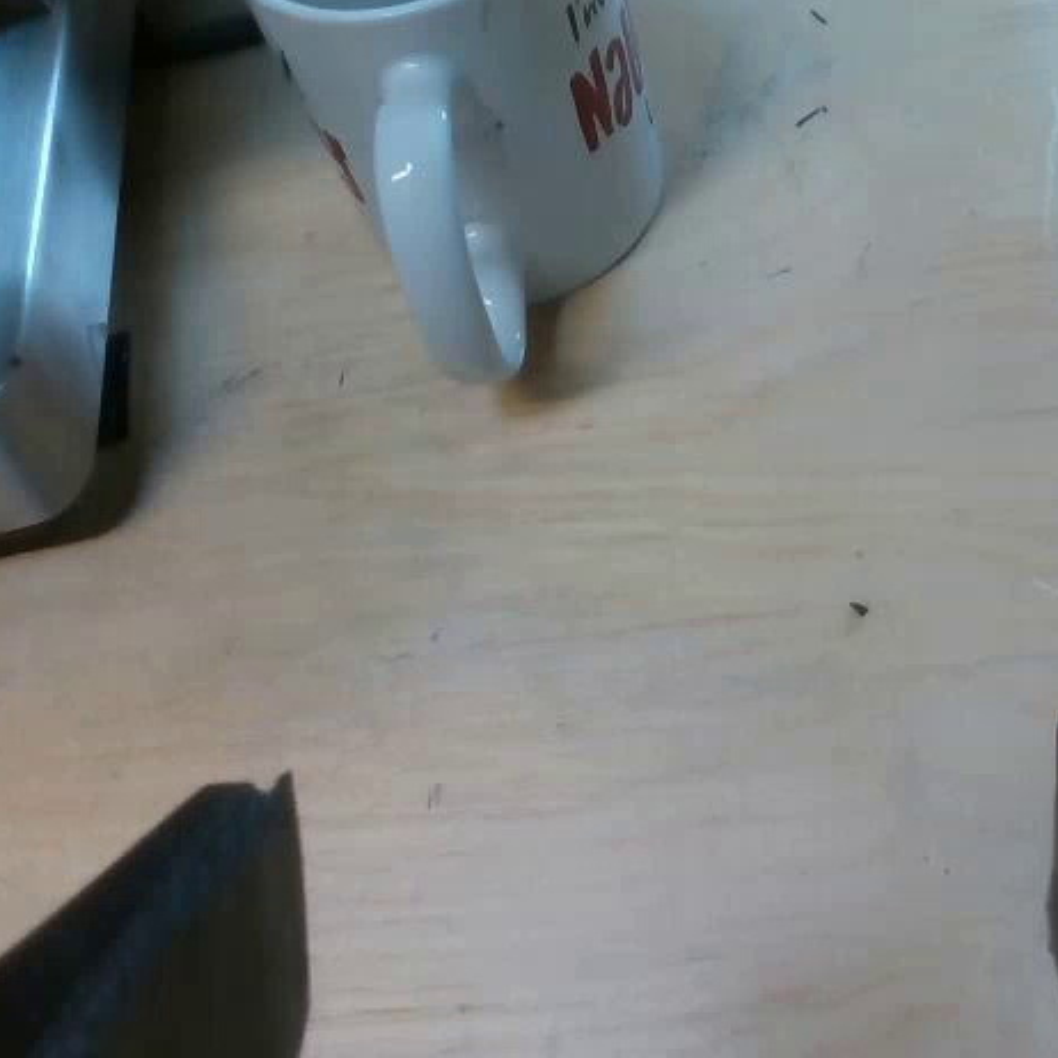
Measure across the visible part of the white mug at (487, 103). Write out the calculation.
Physical span ≈ 7.2 cm
Edges: (349, 178), (631, 27)
Span in pixels = √((631 - 349)² + (178 - 27)²) = 320 px
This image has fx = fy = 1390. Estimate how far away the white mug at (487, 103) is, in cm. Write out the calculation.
Distance from the camera = focal length · physical span / span in pixels = 1390 · 7.2 / 320 = 31.3 cm
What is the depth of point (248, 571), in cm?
33.0
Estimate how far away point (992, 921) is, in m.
0.259
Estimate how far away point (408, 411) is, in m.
0.345
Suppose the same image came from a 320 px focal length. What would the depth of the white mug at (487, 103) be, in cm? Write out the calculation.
Distance from the camera = focal length · physical span / span in pixels = 320 · 7.2 / 320 = 7.2 cm
